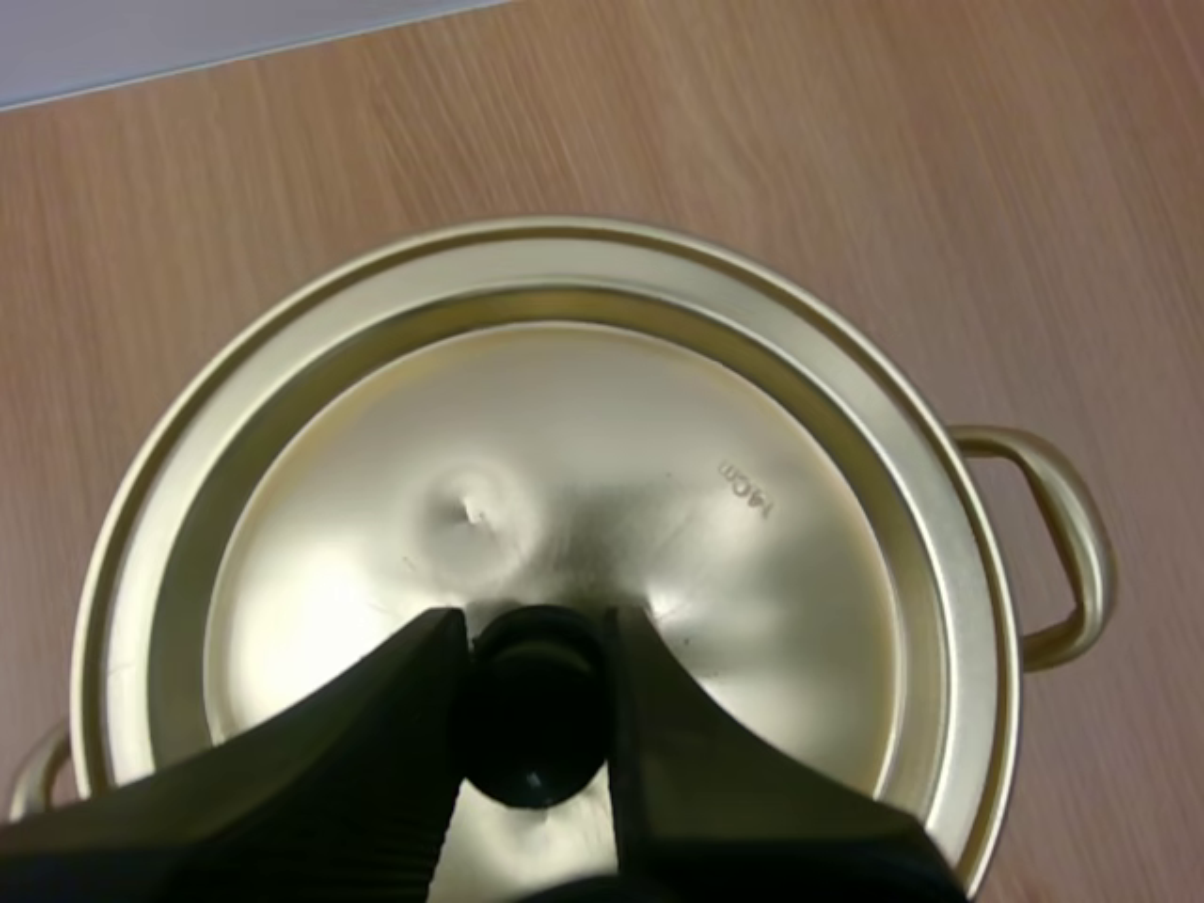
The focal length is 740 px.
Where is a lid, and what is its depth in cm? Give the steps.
Location: (587, 414)
Edge pixels: (126, 480), (999, 578)
Size in pixels = sqrt((999 - 126)**2 + (578 - 480)**2) = 878 px
Actual size ~ 16.7 cm
Depth = focal length * actual size / size in pixels = 740 * 16.7 / 878 = 14.1 cm
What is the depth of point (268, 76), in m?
0.242
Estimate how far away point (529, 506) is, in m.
0.147
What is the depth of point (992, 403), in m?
0.238
